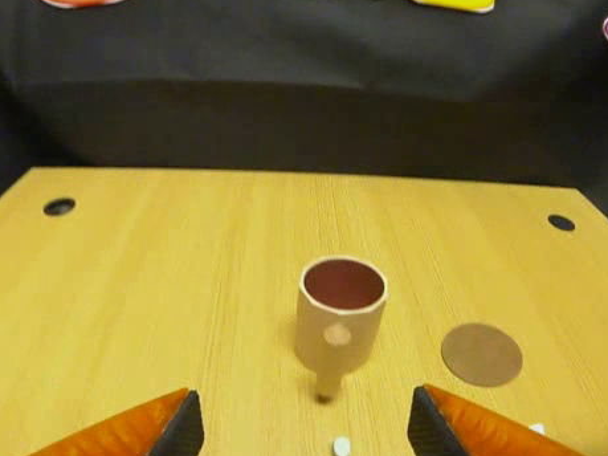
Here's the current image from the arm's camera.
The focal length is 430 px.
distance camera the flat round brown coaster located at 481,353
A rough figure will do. It's about 37 cm away.
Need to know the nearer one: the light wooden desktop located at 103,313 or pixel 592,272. The light wooden desktop located at 103,313 is in front.
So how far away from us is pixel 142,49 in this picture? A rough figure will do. It's about 55 cm away.
